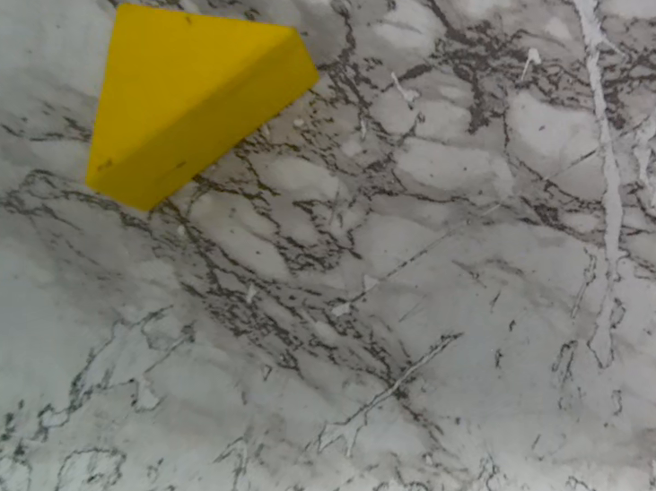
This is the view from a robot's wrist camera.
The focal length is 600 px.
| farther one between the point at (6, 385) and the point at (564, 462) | The point at (6, 385). |
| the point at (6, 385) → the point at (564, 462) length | 5.8 inches. |
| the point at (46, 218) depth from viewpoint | 7.4 inches. |
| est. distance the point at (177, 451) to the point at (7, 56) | 4.4 inches. |
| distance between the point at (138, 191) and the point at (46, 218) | 1.3 inches. |
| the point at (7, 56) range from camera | 7.7 inches. |
